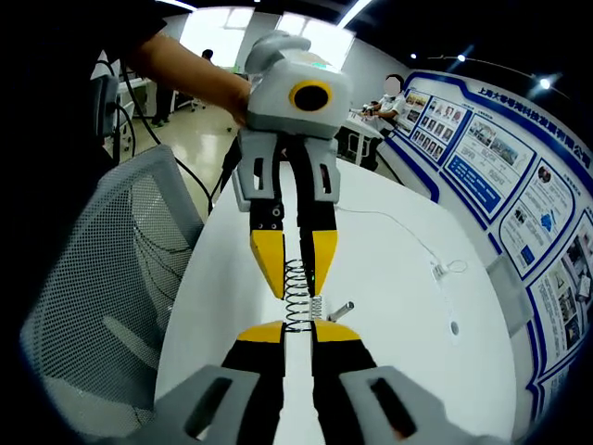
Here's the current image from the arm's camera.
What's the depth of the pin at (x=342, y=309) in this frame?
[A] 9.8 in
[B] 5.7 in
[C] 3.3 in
[A] 9.8 in
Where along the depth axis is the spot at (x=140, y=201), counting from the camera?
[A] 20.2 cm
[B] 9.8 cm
[A] 20.2 cm
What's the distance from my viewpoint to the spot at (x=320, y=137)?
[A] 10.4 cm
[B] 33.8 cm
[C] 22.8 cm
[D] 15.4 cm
[D] 15.4 cm
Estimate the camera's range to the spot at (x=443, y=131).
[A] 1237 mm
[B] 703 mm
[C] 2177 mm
[C] 2177 mm
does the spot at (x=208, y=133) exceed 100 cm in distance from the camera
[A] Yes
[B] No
[A] Yes
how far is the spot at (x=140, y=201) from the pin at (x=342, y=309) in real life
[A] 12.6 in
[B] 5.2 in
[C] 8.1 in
[A] 12.6 in
